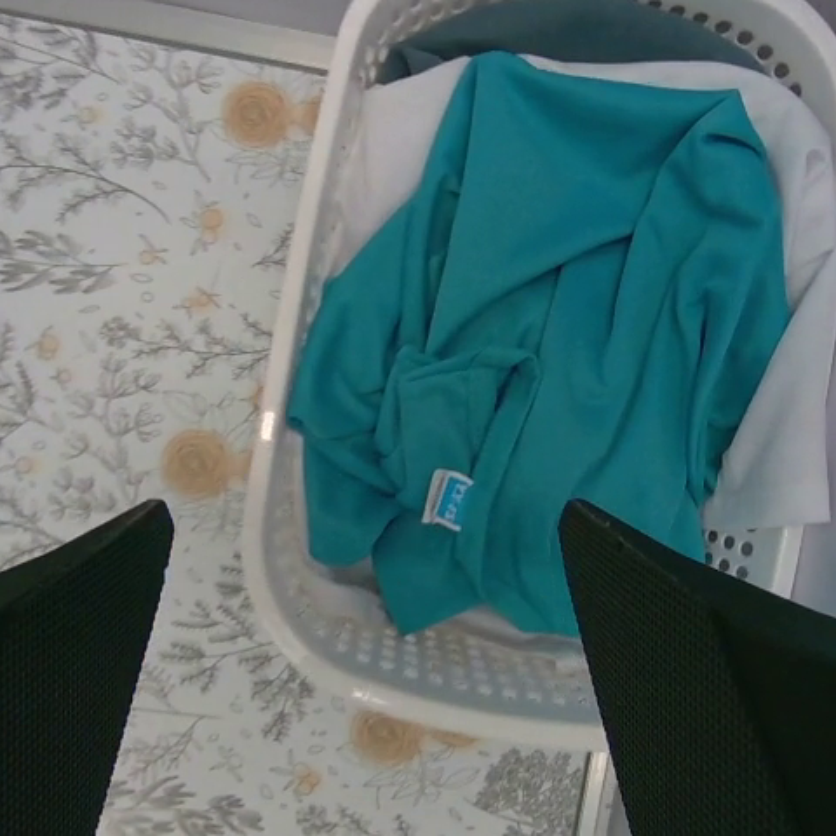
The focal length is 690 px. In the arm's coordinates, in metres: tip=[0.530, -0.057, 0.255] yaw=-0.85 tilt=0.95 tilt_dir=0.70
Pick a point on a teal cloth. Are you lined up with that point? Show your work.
Teal cloth: pixel (561, 323)
Spot straight below the gripper: (361, 495)
Error right in the picture ≈ 0.088 m
Error up in the picture ≈ 0.076 m
Picture right, in the arm's axes = (cos(yaw), sin(yaw)) = (cos(-0.85), sin(-0.85)) = (0.660, -0.751)
Picture up, in the arm's axes = (-sin(yaw), cos(yaw)) = (0.751, 0.660)
Move = error right × picture right + error up × picture up = 0.088 × (0.660, -0.751) + 0.076 × (0.751, 0.660) = (0.115, -0.016) m
Target = tip + move = (0.530, -0.057) + (0.115, -0.016) = (0.645, -0.073) m
Length of the move = √(0.115² + (-0.016)²) = 0.116 m
Lined up (within 0.02 m)? 0.116 ≥ 0.02, so no
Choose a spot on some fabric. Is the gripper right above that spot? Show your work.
Fabric: pixel (568, 30)
Spot straight below the gripper: (361, 495)
Error right in the picture ≈ 0.100 m
Error up in the picture ≈ 0.223 m
Picture right, in the arm's axes = (cos(yaw), sin(yaw)) = (cos(-0.85), sin(-0.85)) = (0.660, -0.751)
Picture up, in the arm's axes = (-sin(yaw), cos(yaw)) = (0.751, 0.660)
Move = error right × picture right + error up × picture up = 0.100 × (0.660, -0.751) + 0.223 × (0.751, 0.660) = (0.233, 0.072) m
Target = tip + move = (0.530, -0.057) + (0.233, 0.072) = (0.763, 0.015) m
Length of the move = √(0.233² + 0.072²) = 0.244 m
Lined up (within 0.02 m)? 0.244 ≥ 0.02, so no
